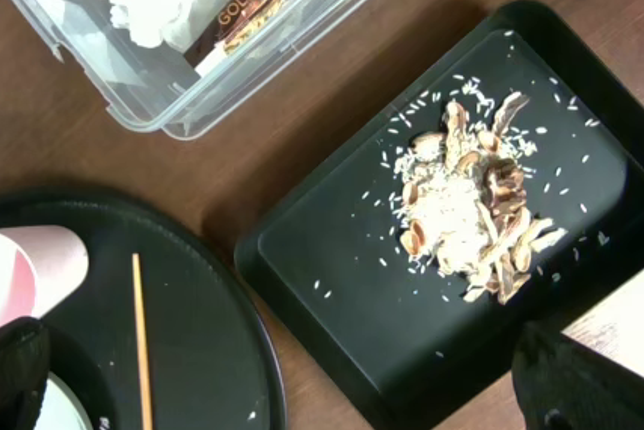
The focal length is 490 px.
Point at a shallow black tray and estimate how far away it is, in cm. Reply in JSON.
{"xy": [410, 347], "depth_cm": 36.8}
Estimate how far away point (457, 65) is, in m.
0.354
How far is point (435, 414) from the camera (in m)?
0.336
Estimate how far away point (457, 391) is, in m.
0.340
